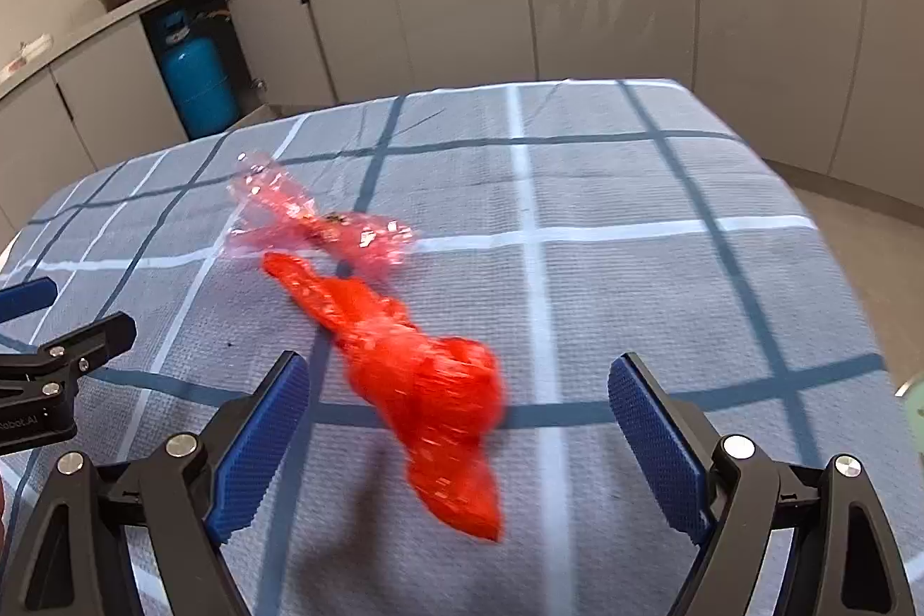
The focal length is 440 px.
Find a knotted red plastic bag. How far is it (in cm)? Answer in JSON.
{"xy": [438, 389], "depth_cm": 12.8}
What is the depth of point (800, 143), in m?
0.836
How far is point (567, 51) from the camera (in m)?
1.037
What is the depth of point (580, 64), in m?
1.048
